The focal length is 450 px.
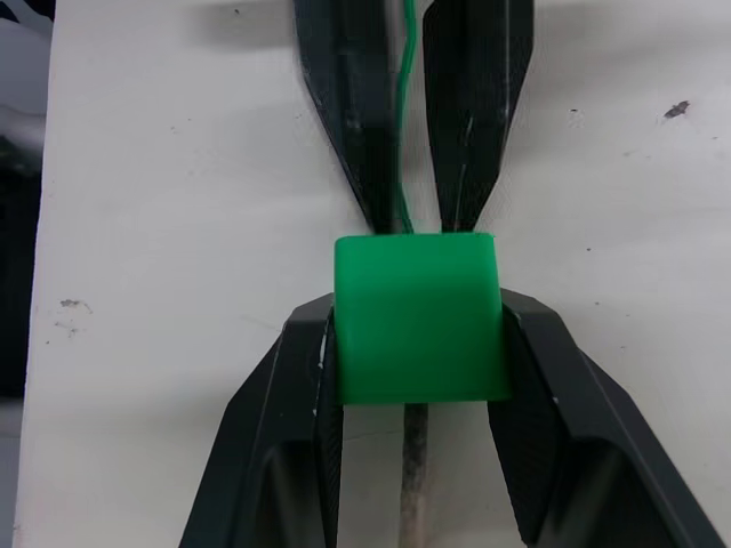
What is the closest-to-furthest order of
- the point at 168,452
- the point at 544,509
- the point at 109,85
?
the point at 544,509 → the point at 168,452 → the point at 109,85

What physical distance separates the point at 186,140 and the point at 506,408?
0.308 feet

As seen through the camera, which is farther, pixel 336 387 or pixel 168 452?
pixel 168 452

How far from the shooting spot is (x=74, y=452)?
9.3cm

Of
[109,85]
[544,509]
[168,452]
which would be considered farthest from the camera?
[109,85]

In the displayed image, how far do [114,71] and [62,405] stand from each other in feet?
0.27

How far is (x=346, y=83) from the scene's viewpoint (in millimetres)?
76

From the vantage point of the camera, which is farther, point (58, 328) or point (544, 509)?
point (58, 328)

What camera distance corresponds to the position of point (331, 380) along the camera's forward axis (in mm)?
70

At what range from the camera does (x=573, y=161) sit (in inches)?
4.08

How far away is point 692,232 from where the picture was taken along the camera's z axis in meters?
0.10

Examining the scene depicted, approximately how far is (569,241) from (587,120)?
3.1cm

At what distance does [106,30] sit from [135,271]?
0.07m

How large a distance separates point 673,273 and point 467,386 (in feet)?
0.20

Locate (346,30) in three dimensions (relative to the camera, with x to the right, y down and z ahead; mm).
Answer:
(-3, -40, 74)

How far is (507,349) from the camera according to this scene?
0.238ft

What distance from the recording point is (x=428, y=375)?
0.234 ft

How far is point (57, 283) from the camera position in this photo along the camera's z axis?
0.337 feet

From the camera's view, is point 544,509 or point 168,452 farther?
point 168,452

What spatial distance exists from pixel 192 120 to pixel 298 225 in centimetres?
4.0

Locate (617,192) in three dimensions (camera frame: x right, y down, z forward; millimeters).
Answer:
(58, -18, 102)

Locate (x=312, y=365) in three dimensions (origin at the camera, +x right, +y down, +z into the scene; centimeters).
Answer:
(-0.8, 1.4, 6.7)

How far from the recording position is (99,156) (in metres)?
0.11
